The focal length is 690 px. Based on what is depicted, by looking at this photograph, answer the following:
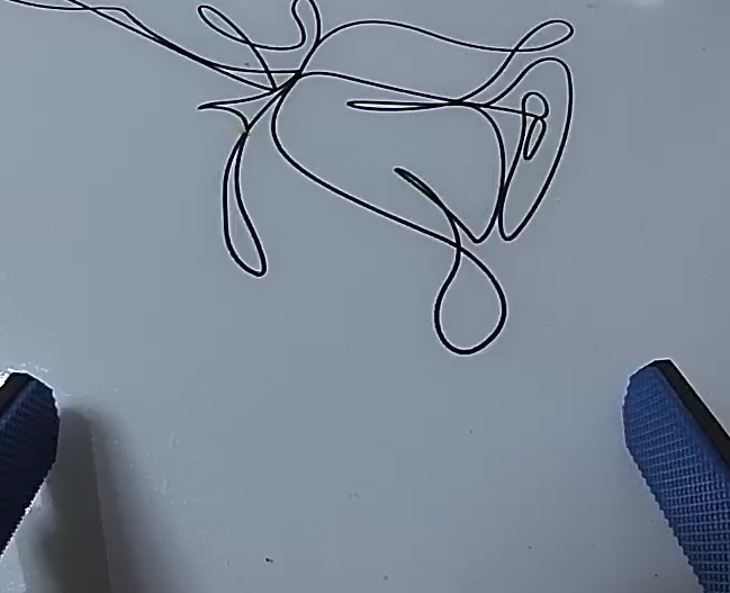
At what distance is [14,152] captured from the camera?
0.461 feet

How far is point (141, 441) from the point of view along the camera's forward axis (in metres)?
0.114

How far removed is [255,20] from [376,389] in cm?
9.8

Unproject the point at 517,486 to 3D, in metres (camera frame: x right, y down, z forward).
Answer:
(0.026, 0.033, 0.112)

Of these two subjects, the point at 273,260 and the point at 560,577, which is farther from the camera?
the point at 273,260

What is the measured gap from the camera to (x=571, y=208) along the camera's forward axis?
0.449ft

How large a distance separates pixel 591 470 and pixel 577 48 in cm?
10.3

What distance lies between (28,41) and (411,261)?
117 millimetres

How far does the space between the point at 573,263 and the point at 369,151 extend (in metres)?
0.048

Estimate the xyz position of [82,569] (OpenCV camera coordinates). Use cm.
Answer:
(-4.6, 4.7, 10.3)

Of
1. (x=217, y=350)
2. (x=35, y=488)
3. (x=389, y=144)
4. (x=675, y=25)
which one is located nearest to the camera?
(x=35, y=488)

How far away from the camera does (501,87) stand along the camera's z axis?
0.152 m

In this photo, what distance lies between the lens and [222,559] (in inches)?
4.14

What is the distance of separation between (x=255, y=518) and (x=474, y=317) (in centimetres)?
5.2

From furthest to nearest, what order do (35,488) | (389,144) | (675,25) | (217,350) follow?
(675,25) → (389,144) → (217,350) → (35,488)

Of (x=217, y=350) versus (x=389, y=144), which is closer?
(x=217, y=350)

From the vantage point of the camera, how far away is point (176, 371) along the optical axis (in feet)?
0.393

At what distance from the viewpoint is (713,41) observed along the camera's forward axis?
16.3cm

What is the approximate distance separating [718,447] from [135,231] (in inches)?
4.36

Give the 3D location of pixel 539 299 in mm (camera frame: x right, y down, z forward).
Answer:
(33, 1, 128)

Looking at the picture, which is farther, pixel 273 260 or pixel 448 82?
pixel 448 82

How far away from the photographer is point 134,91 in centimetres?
14.9

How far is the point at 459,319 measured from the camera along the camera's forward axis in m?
0.126
